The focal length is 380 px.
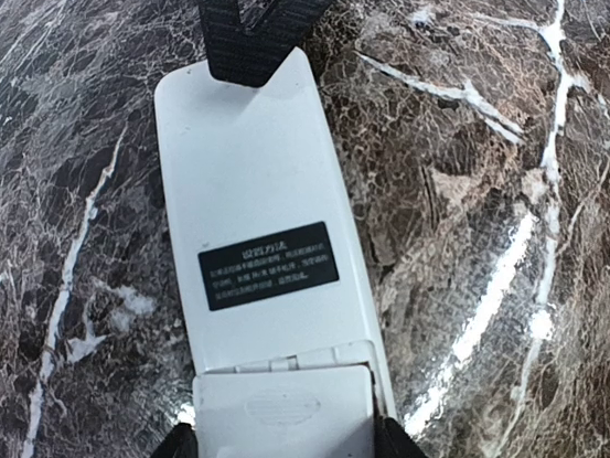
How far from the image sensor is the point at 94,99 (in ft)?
0.463

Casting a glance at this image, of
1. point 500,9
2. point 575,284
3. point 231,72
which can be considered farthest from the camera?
point 500,9

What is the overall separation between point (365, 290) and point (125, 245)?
0.085 metres

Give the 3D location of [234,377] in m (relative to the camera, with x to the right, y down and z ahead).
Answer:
(-0.018, 0.040, 0.094)

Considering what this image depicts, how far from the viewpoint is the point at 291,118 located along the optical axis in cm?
11.3

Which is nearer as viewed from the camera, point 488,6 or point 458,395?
point 458,395

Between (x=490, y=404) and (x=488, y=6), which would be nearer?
(x=490, y=404)

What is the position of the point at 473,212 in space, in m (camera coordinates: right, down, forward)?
(0.058, -0.006, 0.122)

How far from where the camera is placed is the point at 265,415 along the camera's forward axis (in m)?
0.091

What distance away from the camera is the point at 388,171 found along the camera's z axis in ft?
0.416

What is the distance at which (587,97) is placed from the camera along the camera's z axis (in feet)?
0.429

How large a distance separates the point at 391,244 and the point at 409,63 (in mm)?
73

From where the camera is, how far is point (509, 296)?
11.5cm

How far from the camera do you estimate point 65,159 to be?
0.135 meters

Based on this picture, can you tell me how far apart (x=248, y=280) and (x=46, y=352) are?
0.301ft

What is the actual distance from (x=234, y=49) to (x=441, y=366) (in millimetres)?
112

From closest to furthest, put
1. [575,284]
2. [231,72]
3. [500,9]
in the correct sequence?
[231,72], [575,284], [500,9]

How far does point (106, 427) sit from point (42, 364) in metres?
0.037

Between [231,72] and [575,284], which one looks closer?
[231,72]

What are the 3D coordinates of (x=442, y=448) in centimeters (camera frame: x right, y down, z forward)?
(4.7, 7.1, 10.5)

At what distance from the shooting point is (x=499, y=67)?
13.5 cm

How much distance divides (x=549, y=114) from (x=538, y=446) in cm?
12.7

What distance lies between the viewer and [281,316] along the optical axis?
0.328 feet
